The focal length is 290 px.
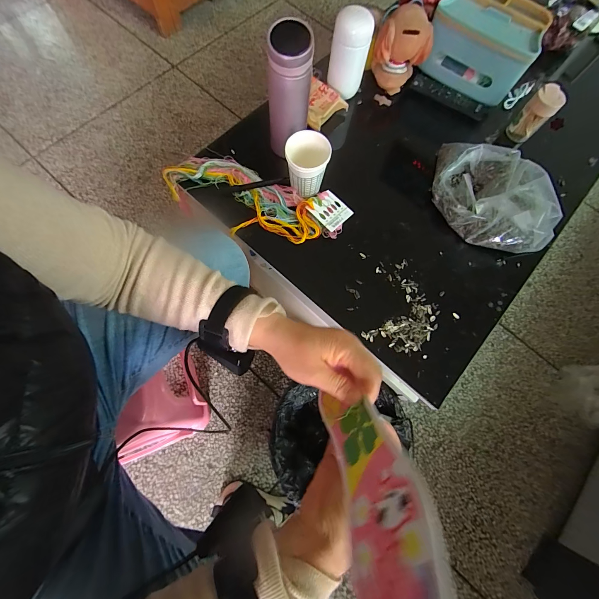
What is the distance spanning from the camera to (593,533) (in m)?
0.642

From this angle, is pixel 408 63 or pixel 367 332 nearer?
pixel 367 332

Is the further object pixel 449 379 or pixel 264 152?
pixel 264 152

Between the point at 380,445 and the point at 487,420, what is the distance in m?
0.747

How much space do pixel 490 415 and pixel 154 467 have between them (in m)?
0.893

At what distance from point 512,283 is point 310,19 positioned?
1.397m

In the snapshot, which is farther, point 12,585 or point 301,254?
point 301,254

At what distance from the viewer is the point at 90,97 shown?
3.385 feet

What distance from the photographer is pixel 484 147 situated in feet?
1.697

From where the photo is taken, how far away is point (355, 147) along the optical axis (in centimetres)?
73.4

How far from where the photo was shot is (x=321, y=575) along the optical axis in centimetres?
23.2

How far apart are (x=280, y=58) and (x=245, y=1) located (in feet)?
4.226

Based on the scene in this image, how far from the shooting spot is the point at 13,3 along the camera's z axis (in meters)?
1.195

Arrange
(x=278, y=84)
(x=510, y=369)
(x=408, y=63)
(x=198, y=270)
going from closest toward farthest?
(x=198, y=270) < (x=278, y=84) < (x=408, y=63) < (x=510, y=369)

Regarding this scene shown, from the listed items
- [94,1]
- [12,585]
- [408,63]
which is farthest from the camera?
[94,1]

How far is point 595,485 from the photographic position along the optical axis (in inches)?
28.35

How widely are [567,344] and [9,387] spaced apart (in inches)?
46.95

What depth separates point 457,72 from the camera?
575 millimetres

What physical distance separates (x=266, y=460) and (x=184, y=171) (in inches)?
26.93

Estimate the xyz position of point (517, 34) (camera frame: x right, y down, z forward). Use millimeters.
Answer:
(399, -486, 524)

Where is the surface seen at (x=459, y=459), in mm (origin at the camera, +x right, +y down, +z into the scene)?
(422, 422, 754)

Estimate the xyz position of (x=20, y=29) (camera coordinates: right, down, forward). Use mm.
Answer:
(-1141, -1105, 1168)

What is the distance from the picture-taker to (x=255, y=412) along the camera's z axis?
75.5 centimetres
